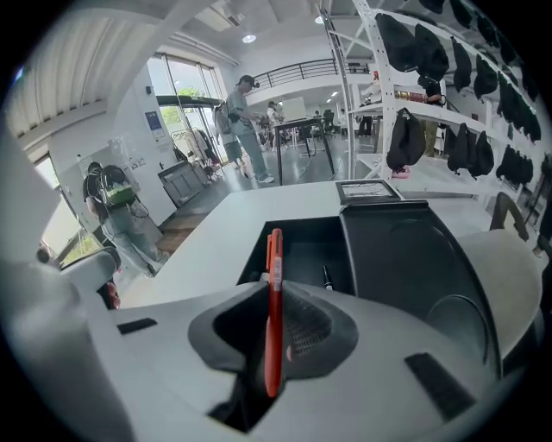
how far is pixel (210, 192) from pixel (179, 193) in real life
Approximately 63.4 cm.

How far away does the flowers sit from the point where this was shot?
I can't find the flowers in this picture.

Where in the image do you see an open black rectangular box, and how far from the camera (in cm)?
(297, 246), 22.4 cm

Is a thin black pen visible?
yes

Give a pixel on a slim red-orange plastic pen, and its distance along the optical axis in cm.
(273, 260), 12.1 cm

